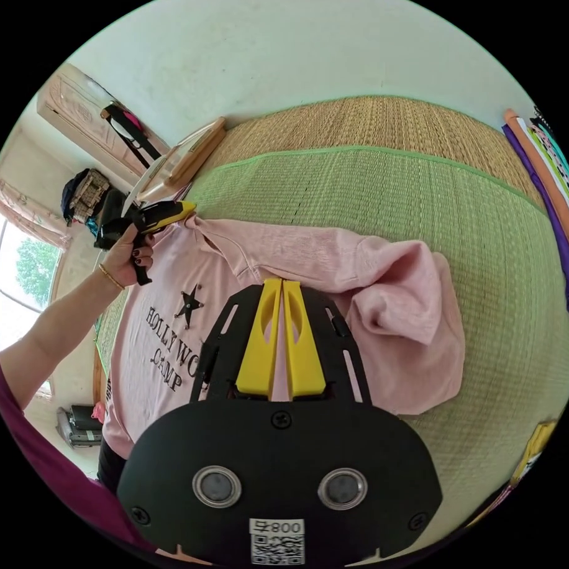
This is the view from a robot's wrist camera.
How far away from the viewer does the pink cotton t-shirt at pixel (317, 263) sit in cm? Leave out the unit.
Answer:
16.1
In the actual world, the pink cotton t-shirt at pixel (317, 263) is how far from the green woven straw mat at pixel (379, 187) in cm? Leave out the unit.
Answer:
12.3
Check: the green woven straw mat at pixel (379, 187) nearer than 40cm to camera? Return a boolean.
Answer:
True
